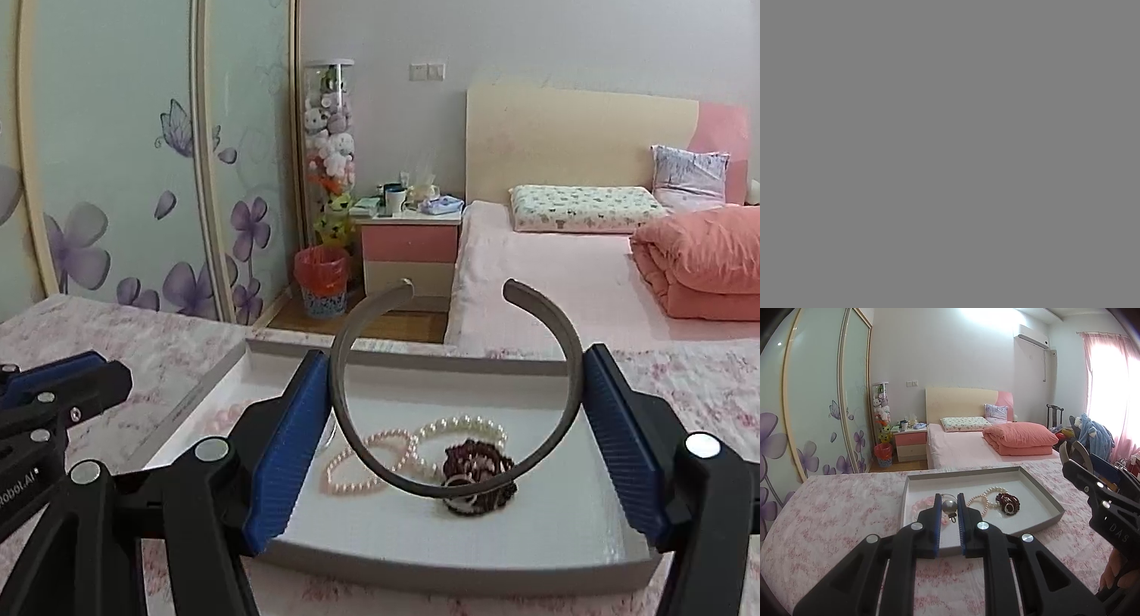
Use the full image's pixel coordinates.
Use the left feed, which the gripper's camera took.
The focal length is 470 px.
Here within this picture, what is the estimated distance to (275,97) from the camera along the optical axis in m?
2.05

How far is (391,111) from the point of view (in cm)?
218.4

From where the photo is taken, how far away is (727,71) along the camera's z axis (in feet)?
5.47

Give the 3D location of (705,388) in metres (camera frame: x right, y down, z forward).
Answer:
(0.291, 0.086, 0.350)

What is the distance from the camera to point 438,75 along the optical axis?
6.754ft

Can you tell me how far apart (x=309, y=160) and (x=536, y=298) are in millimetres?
2229

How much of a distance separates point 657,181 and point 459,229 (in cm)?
99.4

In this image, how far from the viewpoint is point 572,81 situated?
1.92 meters

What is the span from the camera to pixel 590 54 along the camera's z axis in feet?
6.04

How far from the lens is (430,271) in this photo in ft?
6.90

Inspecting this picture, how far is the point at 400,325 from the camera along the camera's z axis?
209.8 cm

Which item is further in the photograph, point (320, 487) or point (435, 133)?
point (435, 133)

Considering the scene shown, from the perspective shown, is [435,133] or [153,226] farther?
[435,133]

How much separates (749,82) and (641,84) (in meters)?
0.67

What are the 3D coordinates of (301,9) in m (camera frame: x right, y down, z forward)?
(-0.470, -1.517, 2.055)

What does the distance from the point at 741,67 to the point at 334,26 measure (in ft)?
7.14

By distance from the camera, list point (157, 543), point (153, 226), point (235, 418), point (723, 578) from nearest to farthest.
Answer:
point (723, 578) → point (157, 543) → point (235, 418) → point (153, 226)
